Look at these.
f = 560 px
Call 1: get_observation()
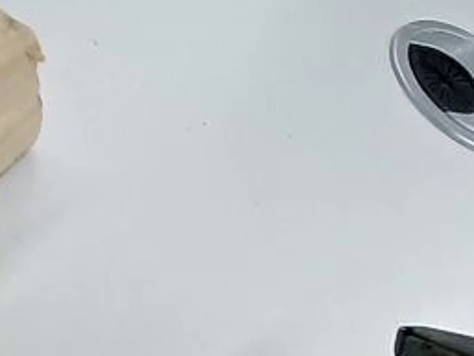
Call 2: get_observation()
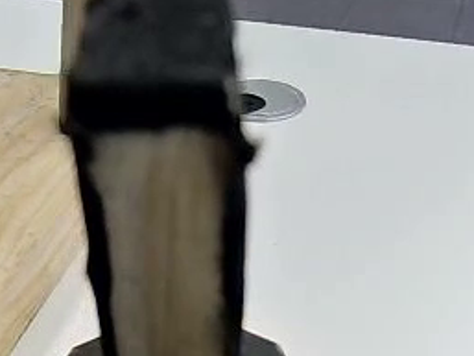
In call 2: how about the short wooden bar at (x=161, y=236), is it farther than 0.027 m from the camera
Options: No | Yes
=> Yes
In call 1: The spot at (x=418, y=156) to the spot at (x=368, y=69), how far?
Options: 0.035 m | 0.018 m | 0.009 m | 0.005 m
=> 0.035 m
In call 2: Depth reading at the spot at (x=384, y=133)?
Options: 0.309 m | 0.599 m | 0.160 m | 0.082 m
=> 0.309 m
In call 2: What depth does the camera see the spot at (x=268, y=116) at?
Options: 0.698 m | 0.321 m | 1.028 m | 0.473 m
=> 0.321 m
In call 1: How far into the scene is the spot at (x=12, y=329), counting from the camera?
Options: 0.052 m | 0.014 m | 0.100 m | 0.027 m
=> 0.100 m
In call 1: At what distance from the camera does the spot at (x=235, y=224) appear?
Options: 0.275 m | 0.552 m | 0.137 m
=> 0.137 m
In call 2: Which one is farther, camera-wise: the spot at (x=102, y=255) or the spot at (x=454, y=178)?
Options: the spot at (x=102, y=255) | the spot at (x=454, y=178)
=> the spot at (x=454, y=178)
